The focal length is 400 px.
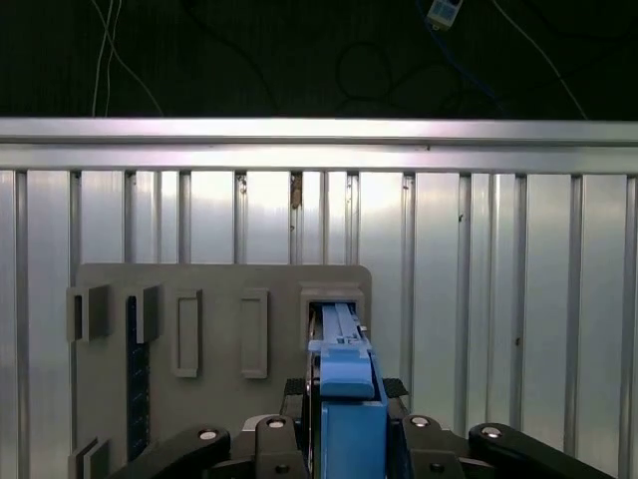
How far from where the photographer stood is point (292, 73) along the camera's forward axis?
1082mm

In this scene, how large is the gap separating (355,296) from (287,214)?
7.9 centimetres

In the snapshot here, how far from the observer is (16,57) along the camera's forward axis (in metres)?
1.111

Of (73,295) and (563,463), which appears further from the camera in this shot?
(73,295)

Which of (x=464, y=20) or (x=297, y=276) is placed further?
(x=464, y=20)

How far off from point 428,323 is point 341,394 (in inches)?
6.84

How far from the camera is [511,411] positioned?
282mm

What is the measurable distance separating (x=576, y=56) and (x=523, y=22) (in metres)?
0.172

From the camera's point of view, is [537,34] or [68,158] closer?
[68,158]

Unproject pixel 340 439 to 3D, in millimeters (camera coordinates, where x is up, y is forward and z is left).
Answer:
(-60, 120, -7)

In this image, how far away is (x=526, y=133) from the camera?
27.5 centimetres

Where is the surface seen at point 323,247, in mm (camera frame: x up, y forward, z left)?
(-3, 282, -5)

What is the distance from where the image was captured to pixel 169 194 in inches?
11.06

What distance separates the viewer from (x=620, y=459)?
0.917 feet

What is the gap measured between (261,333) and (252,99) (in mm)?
954

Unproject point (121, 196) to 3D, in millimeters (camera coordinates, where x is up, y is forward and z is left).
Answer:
(34, 281, 140)

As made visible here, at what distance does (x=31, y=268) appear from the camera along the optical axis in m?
0.282

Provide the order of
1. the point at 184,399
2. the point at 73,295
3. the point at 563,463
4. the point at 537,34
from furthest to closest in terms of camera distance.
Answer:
the point at 537,34
the point at 184,399
the point at 73,295
the point at 563,463

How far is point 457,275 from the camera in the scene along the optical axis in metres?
0.280

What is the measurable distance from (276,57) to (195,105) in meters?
0.259

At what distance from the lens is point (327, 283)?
0.270m

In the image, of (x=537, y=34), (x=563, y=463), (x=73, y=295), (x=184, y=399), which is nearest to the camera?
(x=563, y=463)

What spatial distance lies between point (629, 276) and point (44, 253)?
41.9cm
